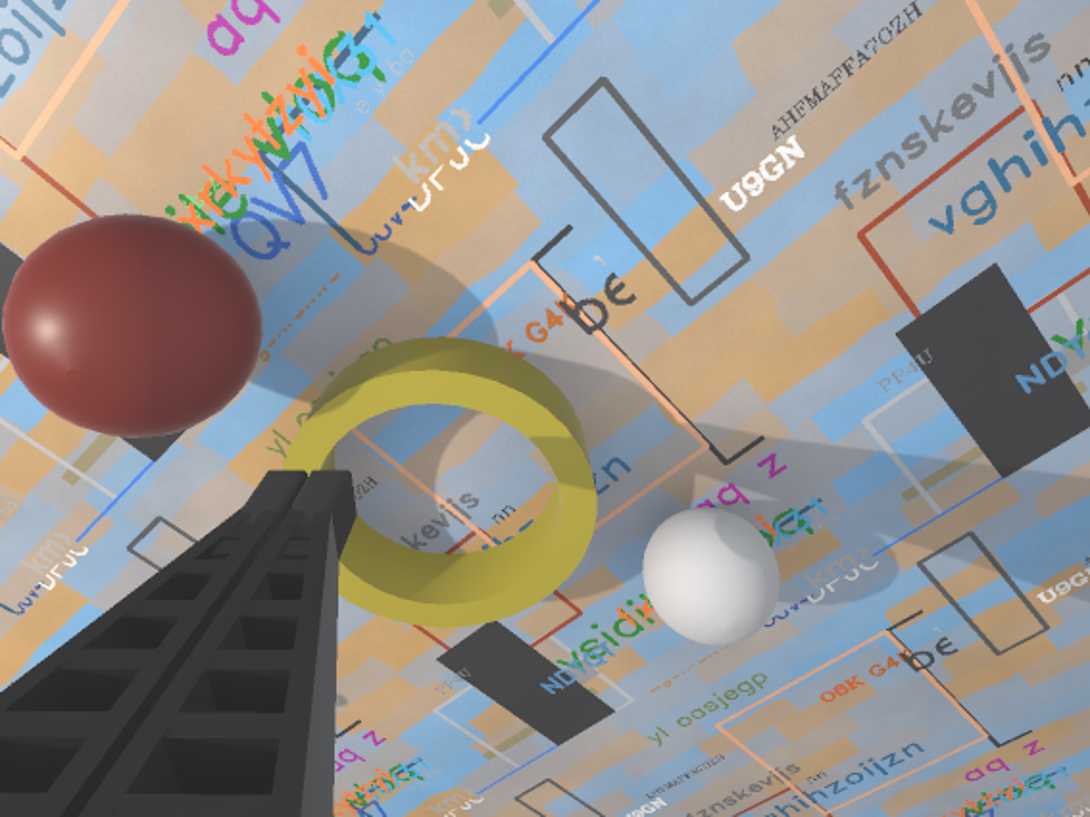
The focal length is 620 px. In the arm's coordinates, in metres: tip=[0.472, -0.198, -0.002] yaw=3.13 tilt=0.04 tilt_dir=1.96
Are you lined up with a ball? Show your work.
Ball: pixel (131, 325)
Where the gripper would land: (352, 409)
Error right in the image ≈ -0.037 m
Error up in the image ≈ 0.037 m
Image right, in the arm's axes = (cos(yaw), sin(yaw)) = (cos(3.13), sin(3.13)) = (-1.000, 0.012)
Image up, in the arm's axes = (-sin(yaw), cos(yaw)) = (-0.012, -1.000)
Move = error right × image right + error up × image up = -0.037 × (-1.000, 0.012) + 0.037 × (-0.012, -1.000) = (0.037, -0.037) m
Target = tip + move = (0.472, -0.198) + (0.037, -0.037) = (0.509, -0.235) m
Length of the move = √(0.037² + (-0.037)²) = 0.052 m
Lined up (within 0.02 m)? 0.052 ≥ 0.02, so no
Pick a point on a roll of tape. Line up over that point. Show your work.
Roll of tape: pixel (470, 575)
Where the gripper would land: (352, 409)
Error right in the image ≈ 0.030 m
Error up in the image ≈ -0.074 m
Image right, in the arm's axes = (cos(yaw), sin(yaw)) = (cos(3.13), sin(3.13)) = (-1.000, 0.012)
Image up, in the arm's axes = (-sin(yaw), cos(yaw)) = (-0.012, -1.000)
Move = error right × image right + error up × image up = 0.030 × (-1.000, 0.012) + (-0.074) × (-0.012, -1.000) = (-0.029, 0.074) m
Target = tip + move = (0.472, -0.198) + (-0.029, 0.074) = (0.443, -0.124) m
Length of the move = √((-0.029)² + 0.074²) = 0.079 m
Lined up before moving (within 0.02 m)? 0.079 ≥ 0.02, so no
